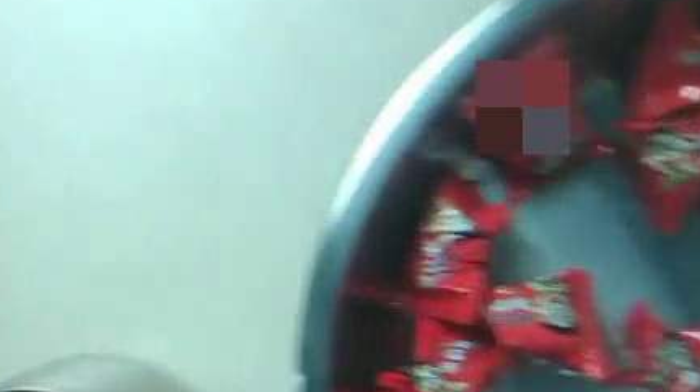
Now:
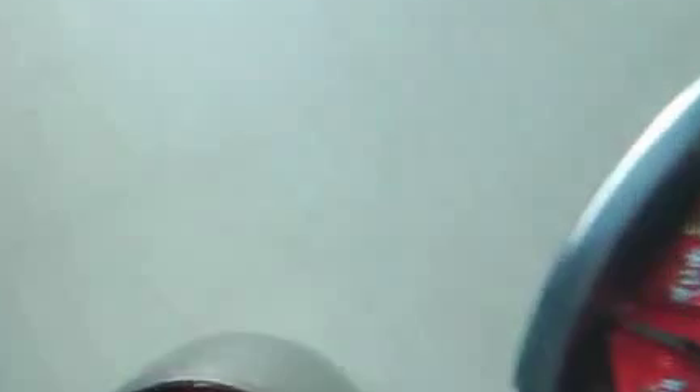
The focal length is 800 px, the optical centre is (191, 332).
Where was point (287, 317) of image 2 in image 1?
[134, 340]
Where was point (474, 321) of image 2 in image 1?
[286, 323]
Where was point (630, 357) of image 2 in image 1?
[405, 335]
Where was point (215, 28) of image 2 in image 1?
[42, 100]
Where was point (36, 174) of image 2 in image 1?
out of view
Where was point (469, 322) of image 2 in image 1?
[282, 324]
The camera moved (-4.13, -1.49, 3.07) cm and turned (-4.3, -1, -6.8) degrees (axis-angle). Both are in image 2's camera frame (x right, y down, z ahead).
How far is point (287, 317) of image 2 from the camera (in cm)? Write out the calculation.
Same point in image 1: (134, 340)
Lens distortion: small
Corrected for the turn = (134, 340) rotated by (4.3, 1, 6.8) degrees = (151, 274)
Shift in x = 151 - 287 = -136 px
Pixels from centre = 151 - 191 = -40 px
Depth = (focal length * move right - pixels from centre * move ahead) / shift = (800 * (-4.13) - (-40) * 3.07) / (-136) = (-3304 - (-122.8)) / (-136) = -3181.2 / (-136) = 23.4 cm
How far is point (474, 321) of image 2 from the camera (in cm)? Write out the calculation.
Same point in image 1: (286, 323)
Lens distortion: small
Corrected for the turn = (286, 323) rotated by (4.3, 1, 6.8) degrees = (304, 275)
Shift in x = 304 - 474 = -170 px
Pixels from centre = 304 - 191 = 113 px
Depth = (focal length * move right - pixels from centre * move ahead) / shift = (800 * (-4.13) - 113 * 3.07) / (-170) = (-3304 - 346.91) / (-170) = -3650.91 / (-170) = 21.5 cm
